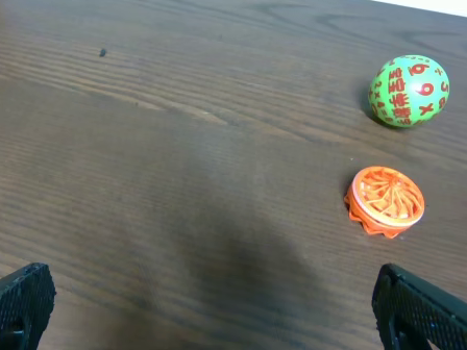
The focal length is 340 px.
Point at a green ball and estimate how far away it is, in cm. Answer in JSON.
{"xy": [408, 94], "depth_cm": 29.1}
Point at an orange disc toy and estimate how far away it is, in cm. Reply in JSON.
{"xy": [385, 200], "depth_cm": 24.2}
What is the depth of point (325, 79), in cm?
37.6
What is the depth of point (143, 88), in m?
0.339
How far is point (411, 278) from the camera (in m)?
0.081
